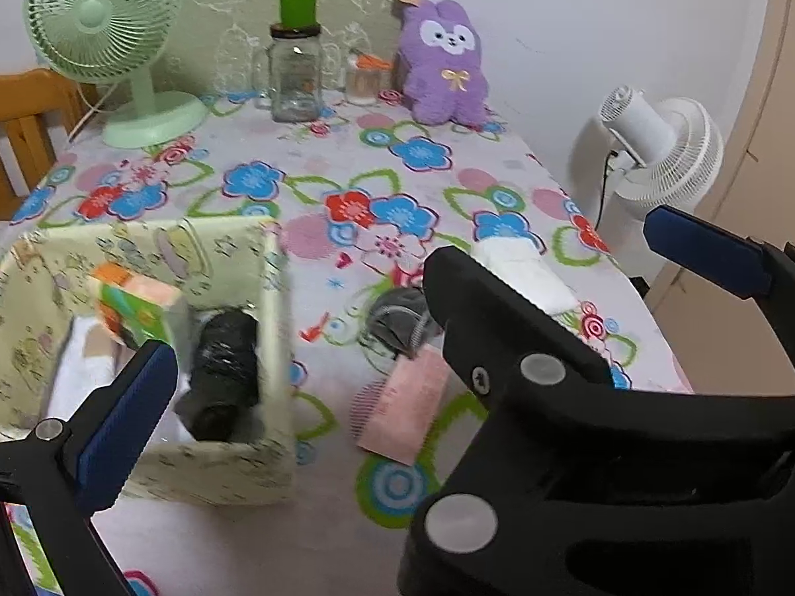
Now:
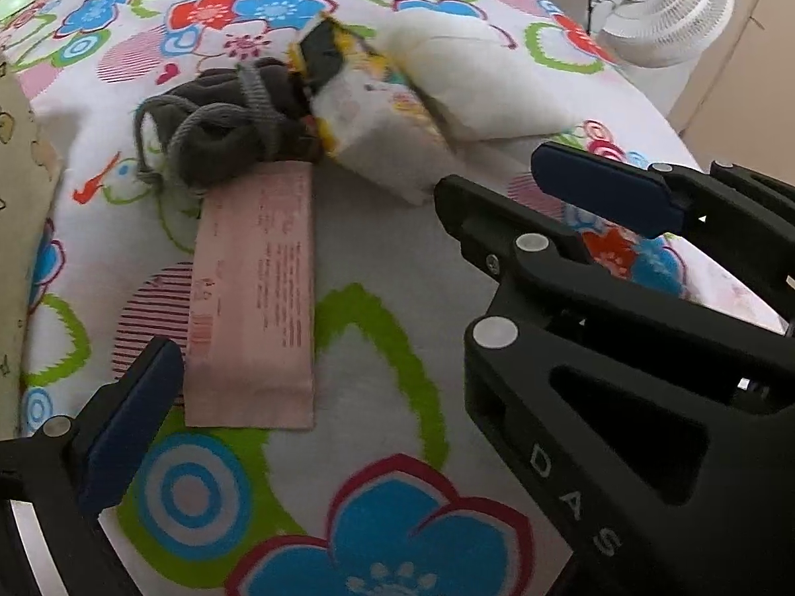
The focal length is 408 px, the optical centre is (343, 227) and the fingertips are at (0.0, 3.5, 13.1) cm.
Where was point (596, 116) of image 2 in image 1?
[590, 297]
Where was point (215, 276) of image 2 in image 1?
[397, 389]
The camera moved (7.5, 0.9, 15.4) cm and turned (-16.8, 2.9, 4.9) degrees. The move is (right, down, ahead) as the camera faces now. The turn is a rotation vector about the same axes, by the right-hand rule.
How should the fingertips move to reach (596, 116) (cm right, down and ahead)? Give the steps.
In image 1: (590, 297)
Lens distortion: too large to triangulate
Depth by eye ≈ 18.7 cm
Right of the camera ≈ 13.9 cm
Down from the camera ≈ -6.1 cm
From the fingertips = (right, down, depth) − fingertips = (13.9, -6.1, 18.7) − (0.0, 3.5, 13.1) = (13.9, -9.6, 5.6) cm
Between the fingers? no
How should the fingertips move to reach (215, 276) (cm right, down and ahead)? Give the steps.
In image 1: (397, 389)
Lens distortion: too large to triangulate
Depth by eye ≈ 12.4 cm
Right of the camera ≈ -4.1 cm
Down from the camera ≈ 1.6 cm
From the fingertips = (right, down, depth) − fingertips = (-4.1, 1.6, 12.4) − (0.0, 3.5, 13.1) = (-4.1, -1.9, -0.7) cm
Between the fingers? no
